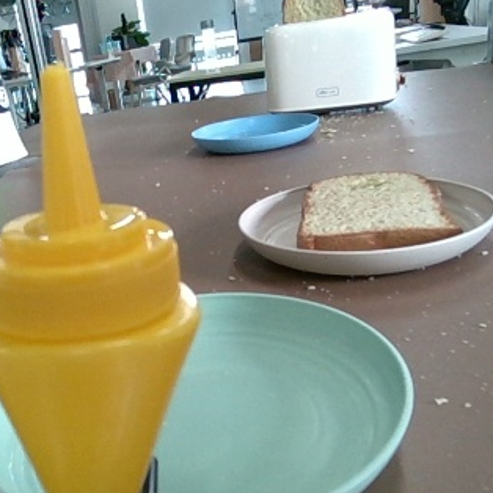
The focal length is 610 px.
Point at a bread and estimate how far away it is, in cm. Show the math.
Pixel: (355, 211)
Opposite edges: (302, 211), (445, 211)
Apparent size = 445 - 302 = 143 px
True size ≈ 10.8 cm
Depth = focal length × true size / apparent size = 610 × 10.8 / 143 = 46.1 cm
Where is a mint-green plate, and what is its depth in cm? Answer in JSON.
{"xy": [292, 399], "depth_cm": 29.9}
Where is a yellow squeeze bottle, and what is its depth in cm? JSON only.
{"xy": [87, 328], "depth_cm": 10.4}
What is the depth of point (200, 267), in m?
0.497
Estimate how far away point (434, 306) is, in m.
0.377
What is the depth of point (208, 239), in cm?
56.2
